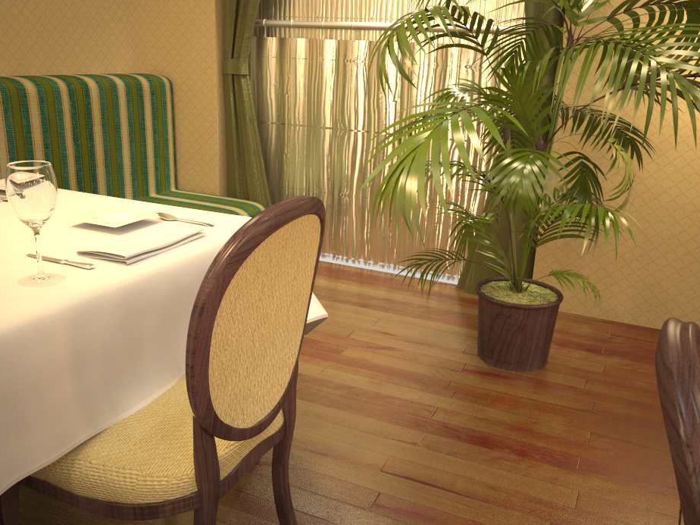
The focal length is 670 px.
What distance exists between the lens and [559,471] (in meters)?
2.05

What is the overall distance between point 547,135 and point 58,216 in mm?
2281

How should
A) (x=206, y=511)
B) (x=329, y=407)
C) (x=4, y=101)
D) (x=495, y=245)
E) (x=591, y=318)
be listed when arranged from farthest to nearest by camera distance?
(x=591, y=318) > (x=4, y=101) > (x=495, y=245) > (x=329, y=407) > (x=206, y=511)

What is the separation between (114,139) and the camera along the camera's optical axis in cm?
356

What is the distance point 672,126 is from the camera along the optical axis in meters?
2.92

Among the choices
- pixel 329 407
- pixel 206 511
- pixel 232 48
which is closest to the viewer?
pixel 206 511

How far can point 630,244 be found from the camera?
10.2 feet

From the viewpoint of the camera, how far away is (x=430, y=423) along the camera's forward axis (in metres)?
2.29

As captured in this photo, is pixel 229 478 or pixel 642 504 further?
pixel 642 504

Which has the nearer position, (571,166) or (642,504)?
(642,504)

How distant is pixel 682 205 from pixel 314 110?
1.98 metres

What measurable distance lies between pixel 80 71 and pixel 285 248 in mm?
2802

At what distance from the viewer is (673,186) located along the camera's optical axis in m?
2.98

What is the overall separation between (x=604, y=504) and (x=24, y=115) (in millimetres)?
2815

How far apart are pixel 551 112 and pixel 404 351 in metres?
1.17

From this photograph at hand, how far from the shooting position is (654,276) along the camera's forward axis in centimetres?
311

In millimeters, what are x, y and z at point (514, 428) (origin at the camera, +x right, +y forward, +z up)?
(560, 2281, -564)

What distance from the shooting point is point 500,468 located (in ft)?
6.75

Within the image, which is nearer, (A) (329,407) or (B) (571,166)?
(A) (329,407)

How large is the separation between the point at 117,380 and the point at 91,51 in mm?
2766

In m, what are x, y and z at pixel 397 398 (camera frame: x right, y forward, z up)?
(0.17, 2.45, -0.49)

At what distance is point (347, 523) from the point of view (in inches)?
70.8

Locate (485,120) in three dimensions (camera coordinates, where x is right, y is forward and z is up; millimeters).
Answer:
(407, 2015, 427)
